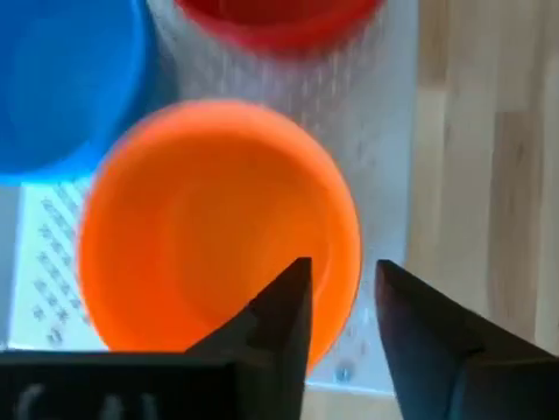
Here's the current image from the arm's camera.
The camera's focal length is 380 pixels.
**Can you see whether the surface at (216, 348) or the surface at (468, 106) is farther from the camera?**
The surface at (468, 106).

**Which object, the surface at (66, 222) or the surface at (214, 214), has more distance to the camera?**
The surface at (66, 222).

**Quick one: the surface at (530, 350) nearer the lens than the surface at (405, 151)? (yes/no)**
Yes.

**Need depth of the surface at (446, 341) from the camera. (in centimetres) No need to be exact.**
~6 centimetres.

